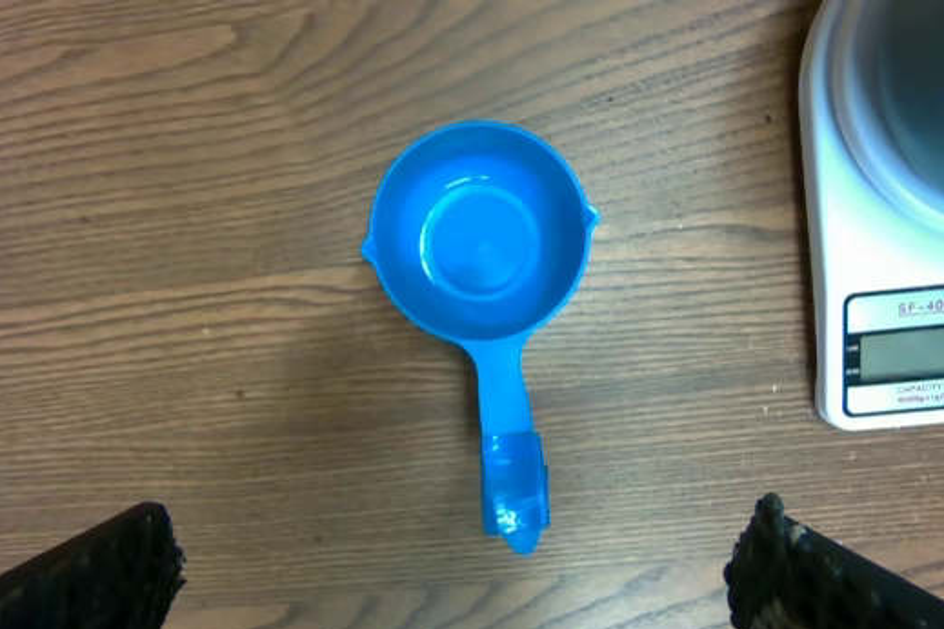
Compute the distance along the gripper's forward axis from the finger tips to the white scale at (926, 346).
=> 154 mm
Looking at the image, is the white scale at (926, 346) situated on the gripper's left or right?
=> right
By how much, and which way, is the small blue scoop at (482, 237) off to the side of the gripper?
=> right by 8 mm
